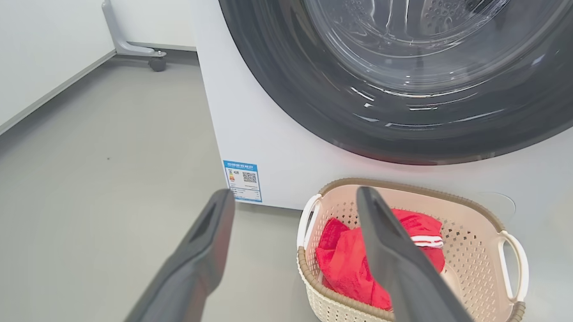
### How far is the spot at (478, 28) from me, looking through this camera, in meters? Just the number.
0.353

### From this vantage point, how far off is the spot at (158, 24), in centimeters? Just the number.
103.0

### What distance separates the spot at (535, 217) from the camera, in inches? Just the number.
19.4

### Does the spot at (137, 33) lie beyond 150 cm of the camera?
No.

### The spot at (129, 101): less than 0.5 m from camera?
No.

